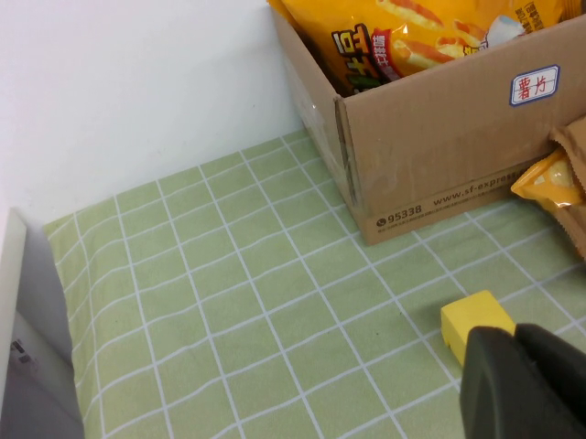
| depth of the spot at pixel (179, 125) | 63.2 cm |
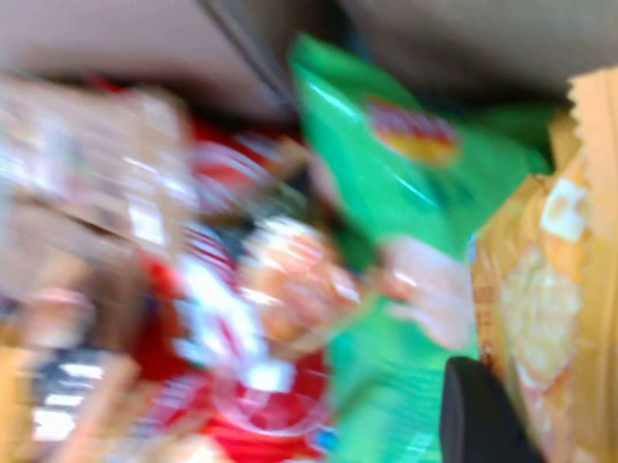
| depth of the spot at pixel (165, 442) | 23.9 cm |
